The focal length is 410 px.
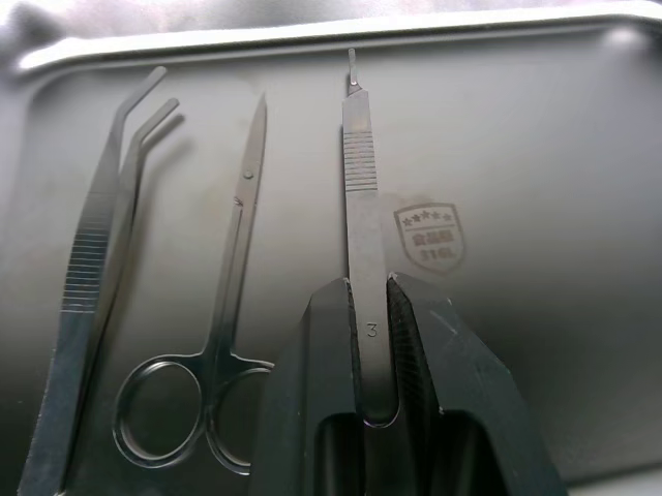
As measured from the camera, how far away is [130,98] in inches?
5.20

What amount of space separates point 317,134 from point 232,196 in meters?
0.033

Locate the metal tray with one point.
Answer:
(558, 187)

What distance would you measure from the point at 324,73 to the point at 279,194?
2.13 inches

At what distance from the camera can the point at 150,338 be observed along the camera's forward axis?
0.334 feet

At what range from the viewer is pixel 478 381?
6.3 centimetres

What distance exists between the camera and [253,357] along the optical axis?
0.099m

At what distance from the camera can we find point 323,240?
0.114 meters

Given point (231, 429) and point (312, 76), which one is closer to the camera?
point (231, 429)

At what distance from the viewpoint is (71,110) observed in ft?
0.432

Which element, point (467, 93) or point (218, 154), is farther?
point (467, 93)

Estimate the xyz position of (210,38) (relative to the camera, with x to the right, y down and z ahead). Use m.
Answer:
(-0.046, -0.079, 0.154)

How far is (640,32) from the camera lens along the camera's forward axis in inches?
6.66

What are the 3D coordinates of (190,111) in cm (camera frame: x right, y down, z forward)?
(-4.7, -4.5, 13.4)

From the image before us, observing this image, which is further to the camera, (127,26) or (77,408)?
(127,26)

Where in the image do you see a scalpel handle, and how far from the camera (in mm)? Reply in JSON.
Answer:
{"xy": [361, 197], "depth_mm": 108}

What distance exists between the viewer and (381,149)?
0.138 meters

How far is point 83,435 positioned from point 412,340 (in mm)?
76

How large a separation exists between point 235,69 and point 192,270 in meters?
0.081
